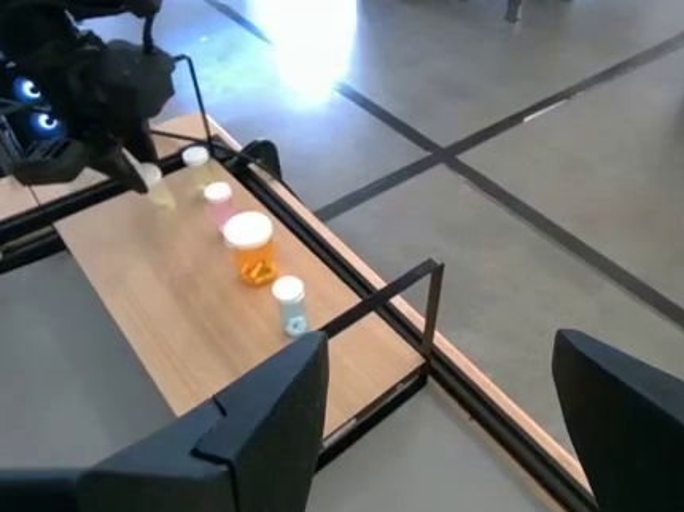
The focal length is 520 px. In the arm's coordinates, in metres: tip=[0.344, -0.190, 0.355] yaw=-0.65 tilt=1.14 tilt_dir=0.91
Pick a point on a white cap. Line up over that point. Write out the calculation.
White cap: at (250, 226)
Spot straight below the gripper: below the picture
Error right in the picture ≈ -0.155 m
Error up in the picture ≈ 0.317 m
Picture right, in the arm's axes = (cos(yaw), sin(yaw)) = (cos(-0.65), sin(-0.65)) = (0.796, -0.605)
Picture up, in the arm's axes = (-sin(yaw), cos(yaw)) = (0.605, 0.796)
Move = error right · picture right + error up · picture up = -0.155 · (0.796, -0.605) + 0.317 · (0.605, 0.796) = (0.068, 0.346) m
Goal = tip + move = (0.344, -0.190) + (0.068, 0.346) = (0.412, 0.156) m
Length of the move = √(0.068² + 0.346²) = 0.353 m
Lined up to begin with (within 0.02 m)? 0.353 ≥ 0.02, so no
